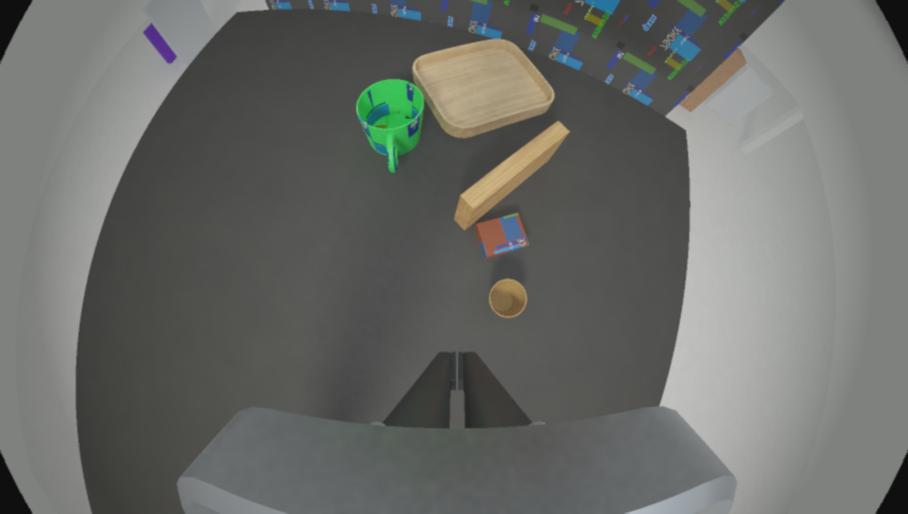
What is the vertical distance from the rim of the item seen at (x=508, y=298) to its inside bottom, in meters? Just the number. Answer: 0.03
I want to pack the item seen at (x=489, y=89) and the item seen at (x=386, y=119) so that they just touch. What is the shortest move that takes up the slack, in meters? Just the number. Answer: 0.03
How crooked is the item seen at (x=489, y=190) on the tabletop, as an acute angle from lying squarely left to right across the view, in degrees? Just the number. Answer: 42
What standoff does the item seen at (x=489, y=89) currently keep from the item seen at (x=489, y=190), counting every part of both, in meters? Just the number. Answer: 0.06
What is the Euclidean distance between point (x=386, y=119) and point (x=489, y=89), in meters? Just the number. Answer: 0.18
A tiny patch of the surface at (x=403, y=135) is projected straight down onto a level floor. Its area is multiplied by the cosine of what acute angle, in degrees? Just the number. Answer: 86
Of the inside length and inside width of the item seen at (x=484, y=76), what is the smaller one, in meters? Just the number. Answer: 0.17
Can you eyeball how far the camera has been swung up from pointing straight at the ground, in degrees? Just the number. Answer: 12
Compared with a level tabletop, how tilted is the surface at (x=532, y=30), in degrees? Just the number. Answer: 90
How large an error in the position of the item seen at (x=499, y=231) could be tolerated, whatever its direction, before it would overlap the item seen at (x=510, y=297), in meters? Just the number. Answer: 0.04
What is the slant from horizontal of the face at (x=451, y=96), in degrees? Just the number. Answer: 0
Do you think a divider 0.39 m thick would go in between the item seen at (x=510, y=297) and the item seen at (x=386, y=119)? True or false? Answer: False.
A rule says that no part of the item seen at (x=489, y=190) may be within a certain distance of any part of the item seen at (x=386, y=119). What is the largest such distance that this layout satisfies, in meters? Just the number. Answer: 0.09
